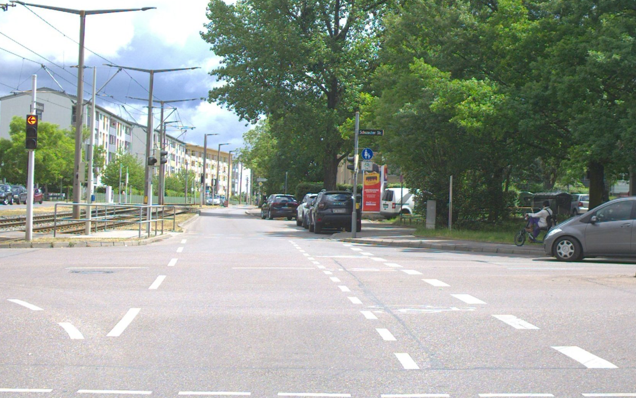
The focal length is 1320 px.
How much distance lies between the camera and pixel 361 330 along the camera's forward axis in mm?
13579

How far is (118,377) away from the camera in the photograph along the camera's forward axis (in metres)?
9.97

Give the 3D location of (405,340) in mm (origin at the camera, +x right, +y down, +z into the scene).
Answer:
(846, 1354, 12722)

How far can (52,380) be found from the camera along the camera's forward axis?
9869 millimetres

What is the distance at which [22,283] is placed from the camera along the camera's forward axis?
63.2 ft

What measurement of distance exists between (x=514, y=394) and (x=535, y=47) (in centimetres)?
3497

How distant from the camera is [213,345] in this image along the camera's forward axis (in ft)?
39.5

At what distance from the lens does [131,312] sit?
14935 mm

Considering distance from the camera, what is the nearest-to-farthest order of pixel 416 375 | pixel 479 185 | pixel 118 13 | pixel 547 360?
pixel 416 375 < pixel 547 360 < pixel 479 185 < pixel 118 13

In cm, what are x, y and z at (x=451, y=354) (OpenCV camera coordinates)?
(119, 137, 1169)

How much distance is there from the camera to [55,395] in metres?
9.13

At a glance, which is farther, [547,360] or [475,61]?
[475,61]

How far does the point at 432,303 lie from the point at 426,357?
543 cm

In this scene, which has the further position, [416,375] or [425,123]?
[425,123]

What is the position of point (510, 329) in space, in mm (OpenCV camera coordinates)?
(1999, 1342, 13650)

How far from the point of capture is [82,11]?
199ft

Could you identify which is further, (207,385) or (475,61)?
(475,61)

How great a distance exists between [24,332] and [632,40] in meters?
24.8

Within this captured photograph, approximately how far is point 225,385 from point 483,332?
4346mm

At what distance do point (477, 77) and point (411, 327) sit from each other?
32.6 m

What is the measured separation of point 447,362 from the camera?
36.5 ft

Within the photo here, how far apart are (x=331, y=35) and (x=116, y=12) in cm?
2094

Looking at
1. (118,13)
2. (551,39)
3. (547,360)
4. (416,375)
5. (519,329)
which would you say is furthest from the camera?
(118,13)
